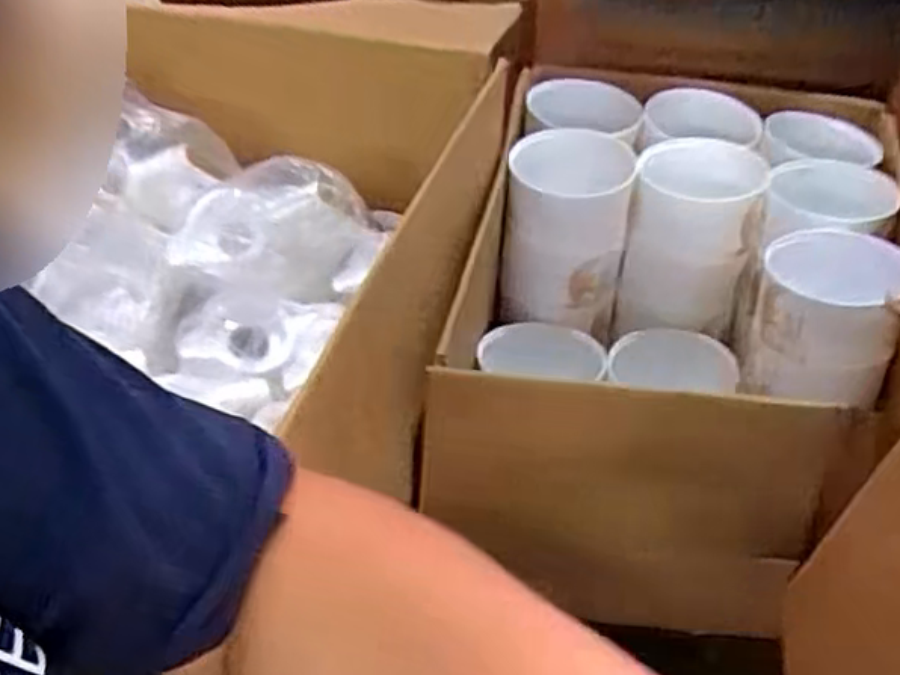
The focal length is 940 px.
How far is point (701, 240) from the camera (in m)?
1.018
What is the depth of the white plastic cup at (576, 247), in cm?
108.3
